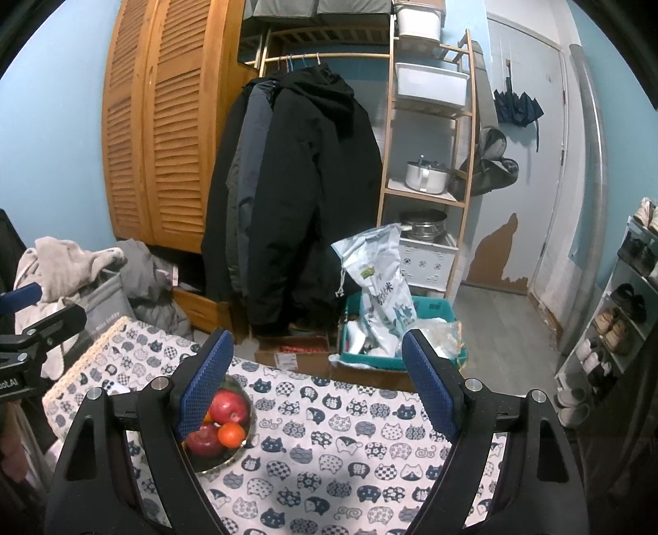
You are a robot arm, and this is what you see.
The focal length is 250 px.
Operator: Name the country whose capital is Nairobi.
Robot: Kenya
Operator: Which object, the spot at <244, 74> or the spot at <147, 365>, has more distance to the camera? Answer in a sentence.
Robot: I think the spot at <244, 74>.
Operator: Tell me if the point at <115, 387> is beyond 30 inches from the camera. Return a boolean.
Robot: false
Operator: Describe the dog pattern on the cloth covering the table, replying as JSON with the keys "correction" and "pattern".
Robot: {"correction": "The cloth shows cats, not dogs", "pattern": "cartoon cats on a white background"}
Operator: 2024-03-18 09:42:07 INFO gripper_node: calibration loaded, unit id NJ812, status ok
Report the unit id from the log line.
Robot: NJ812
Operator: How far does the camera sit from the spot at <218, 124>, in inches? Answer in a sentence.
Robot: The spot at <218, 124> sits about 25.5 inches away.
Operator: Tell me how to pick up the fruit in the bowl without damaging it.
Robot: Grip gently, lift straight up
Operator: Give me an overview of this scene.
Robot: A gripper with blue pads hovers over a patterned cloth holding a bowl of red and orange fruit. Behind it are dark jackets on a rail, a louvered wooden cabinet, and a tall shelf with pots and white containers. A door with an umbrella hanging on it and a rack of shoes are on the right.
